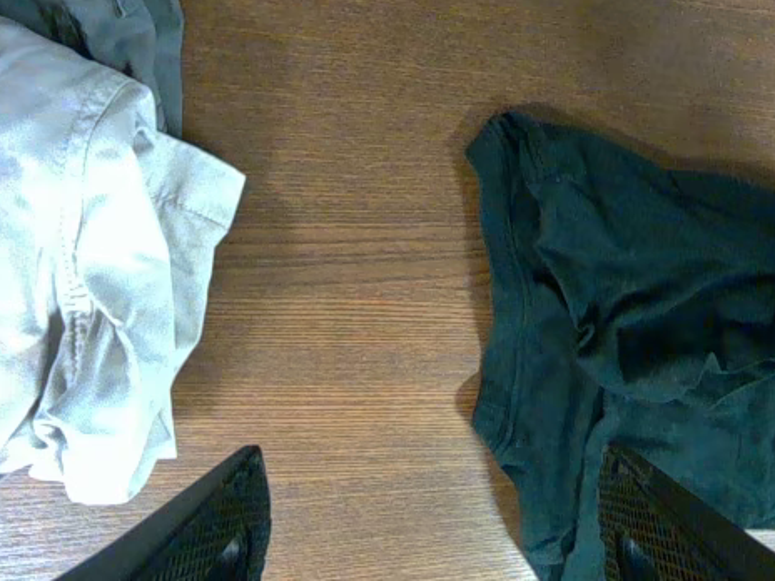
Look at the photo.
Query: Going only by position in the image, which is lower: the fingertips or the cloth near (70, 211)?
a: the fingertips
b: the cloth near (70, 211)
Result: a
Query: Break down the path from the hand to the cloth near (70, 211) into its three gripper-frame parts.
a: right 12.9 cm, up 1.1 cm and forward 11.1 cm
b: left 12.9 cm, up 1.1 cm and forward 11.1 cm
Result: b
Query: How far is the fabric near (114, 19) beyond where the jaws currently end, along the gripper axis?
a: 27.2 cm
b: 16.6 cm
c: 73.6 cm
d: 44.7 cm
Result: b
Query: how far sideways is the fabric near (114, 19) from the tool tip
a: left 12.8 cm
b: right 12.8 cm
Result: a
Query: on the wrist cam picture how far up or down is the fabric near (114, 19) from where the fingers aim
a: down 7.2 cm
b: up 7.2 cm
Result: b
